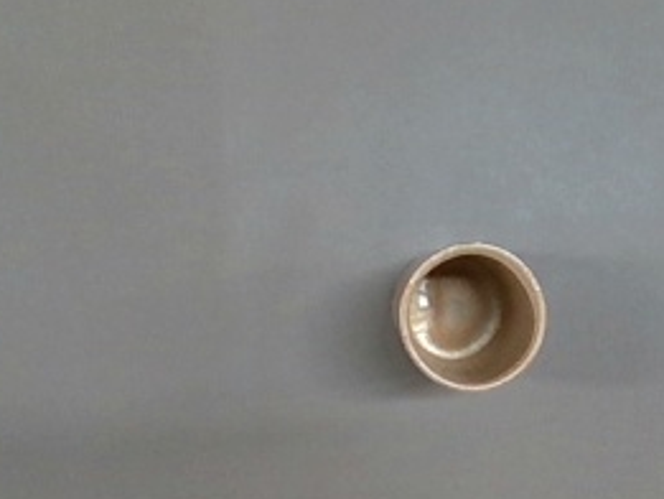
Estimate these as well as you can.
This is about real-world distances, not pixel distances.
How long would a straight line from pixel (x=179, y=332) to pixel (x=110, y=123) be? Use a full sentence.
In the real scene, pixel (x=179, y=332) and pixel (x=110, y=123) are separated by 14.3cm, point to point.
Tell me the distance from the viewpoint to pixel (x=304, y=103). Tell me briefly.
By my estimate, pixel (x=304, y=103) is 67.3cm from the camera.
What distance is pixel (x=110, y=123) from the camera at? Tell me briefly.
Pixel (x=110, y=123) lies at roughly 67.8cm from the camera.
What's the depth of pixel (x=609, y=451) in this frame? Tell me briefly.
The distance from the camera to pixel (x=609, y=451) is 66.1cm.
Find the distance between pixel (x=151, y=497) and the camera. Tell me briefly.
From the lens, pixel (x=151, y=497) is about 67.4cm away.
